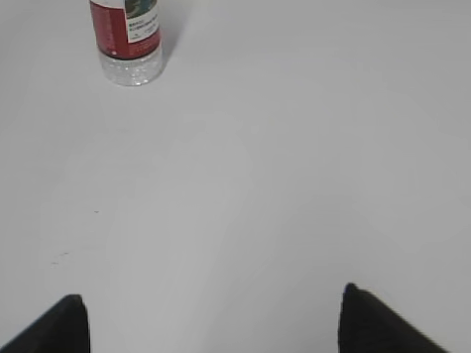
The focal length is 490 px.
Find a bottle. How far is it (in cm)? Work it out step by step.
Position in the image: (125, 23)
Endpoints: (97, 44), (159, 38)
Apparent span = √((159 - 97)² + (44 - 38)²) = 62 px
Real span ≈ 5.8 cm
Depth = focal length × real span / apparent span = 490 × 5.8 / 62 = 45.8 cm
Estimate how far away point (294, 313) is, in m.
0.352
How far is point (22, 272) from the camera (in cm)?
36.5
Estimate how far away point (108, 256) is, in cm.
37.5
